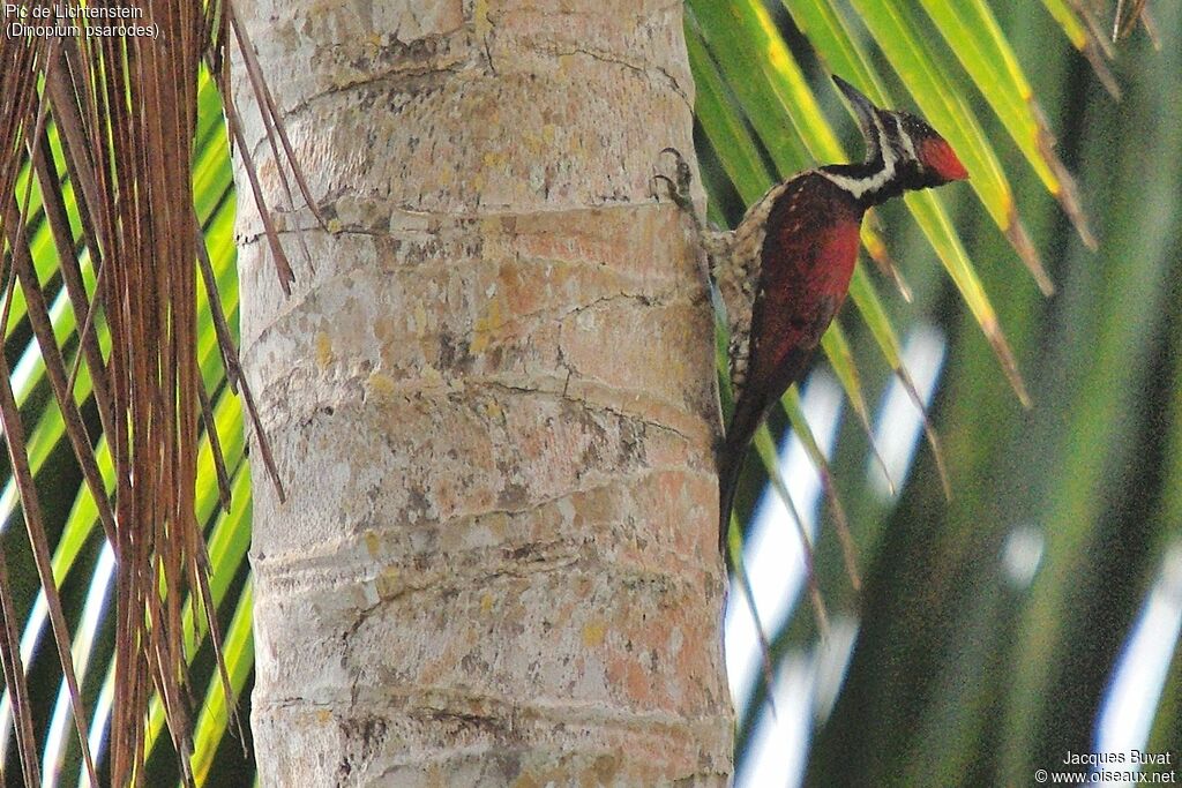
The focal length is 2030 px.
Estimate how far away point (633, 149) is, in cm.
75.7
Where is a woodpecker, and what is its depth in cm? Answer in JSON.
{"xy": [806, 263], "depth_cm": 105.6}
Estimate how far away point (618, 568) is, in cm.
69.9
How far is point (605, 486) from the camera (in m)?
0.703
